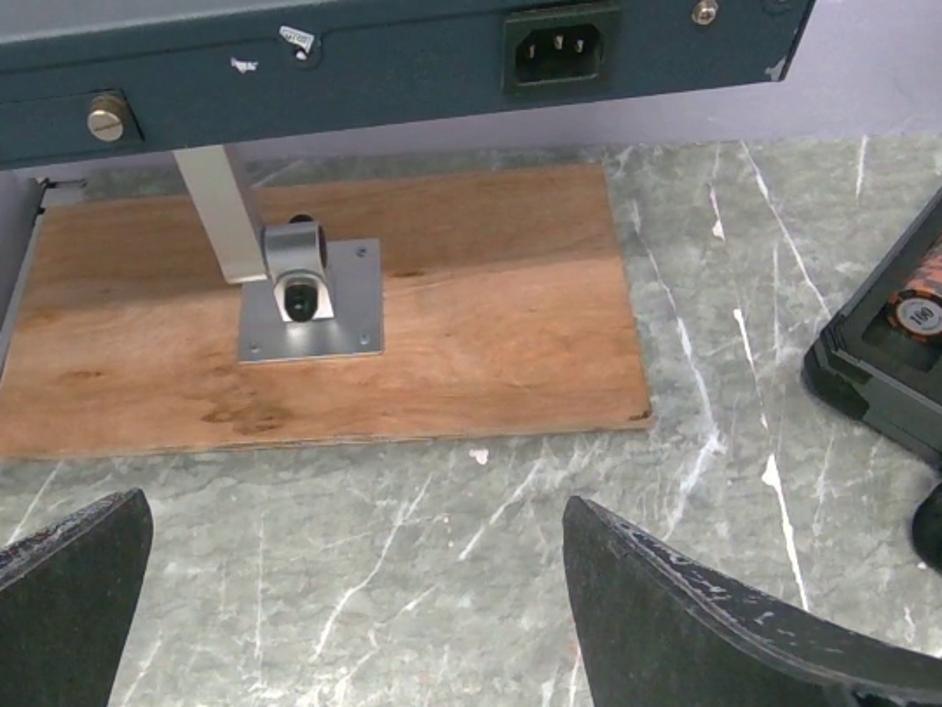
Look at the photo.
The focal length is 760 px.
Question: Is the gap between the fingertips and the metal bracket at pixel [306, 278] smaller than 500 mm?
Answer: Yes

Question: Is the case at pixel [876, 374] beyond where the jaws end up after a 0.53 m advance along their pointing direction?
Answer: No

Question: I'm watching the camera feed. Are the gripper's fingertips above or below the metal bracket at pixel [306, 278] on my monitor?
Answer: In the picture, the gripper's fingertips are below the metal bracket at pixel [306, 278].

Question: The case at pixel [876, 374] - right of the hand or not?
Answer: Yes

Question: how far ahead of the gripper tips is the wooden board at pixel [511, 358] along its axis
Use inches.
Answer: Roughly 10.6 in ahead of the tips.

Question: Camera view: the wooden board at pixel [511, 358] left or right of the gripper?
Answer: right

